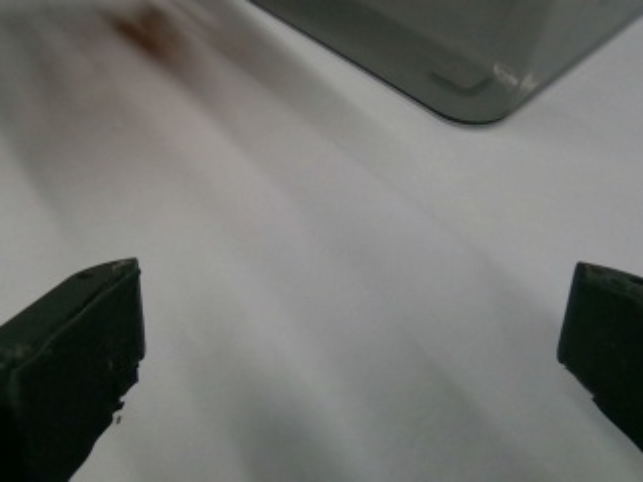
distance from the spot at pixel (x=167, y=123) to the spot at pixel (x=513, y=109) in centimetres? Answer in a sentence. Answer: Going straight from the spot at pixel (x=167, y=123) to the spot at pixel (x=513, y=109) covers 14.6 cm.
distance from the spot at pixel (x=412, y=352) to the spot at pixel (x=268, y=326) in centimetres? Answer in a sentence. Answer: Going straight from the spot at pixel (x=412, y=352) to the spot at pixel (x=268, y=326) covers 4.4 cm.
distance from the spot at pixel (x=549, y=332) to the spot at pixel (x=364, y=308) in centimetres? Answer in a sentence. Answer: Going straight from the spot at pixel (x=549, y=332) to the spot at pixel (x=364, y=308) covers 5.5 cm.
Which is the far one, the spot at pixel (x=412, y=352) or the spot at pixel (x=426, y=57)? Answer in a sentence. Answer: Of the spot at pixel (x=412, y=352) and the spot at pixel (x=426, y=57), the one farther from the camera is the spot at pixel (x=426, y=57).
